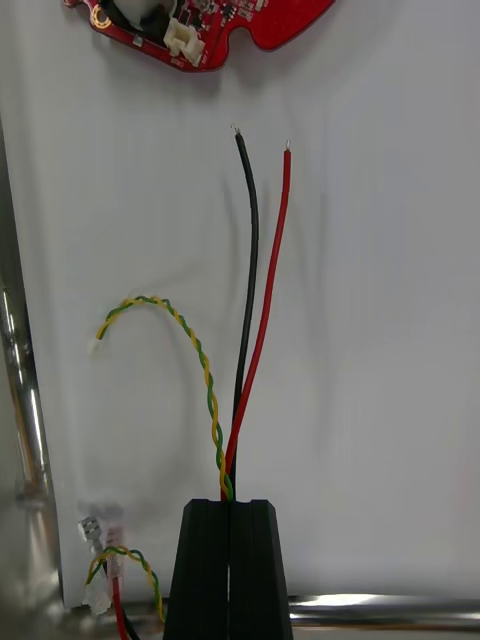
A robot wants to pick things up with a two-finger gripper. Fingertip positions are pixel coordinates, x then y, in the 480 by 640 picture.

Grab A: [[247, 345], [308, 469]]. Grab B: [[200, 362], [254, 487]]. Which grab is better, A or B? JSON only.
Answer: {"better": "B", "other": "misses"}

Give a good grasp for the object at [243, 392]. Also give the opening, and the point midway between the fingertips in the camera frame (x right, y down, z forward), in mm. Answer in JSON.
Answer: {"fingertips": [[194, 405], [276, 420]], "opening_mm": 29, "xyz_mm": [2, 32, 135]}

